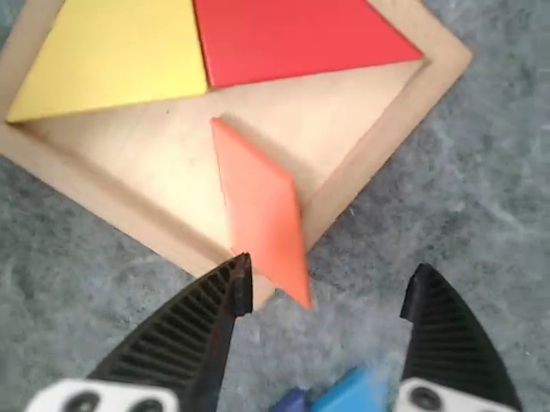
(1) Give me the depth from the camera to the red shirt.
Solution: I can't spot any red shirt.
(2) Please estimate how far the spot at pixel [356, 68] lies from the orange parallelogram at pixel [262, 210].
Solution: It's about 5.8 cm.
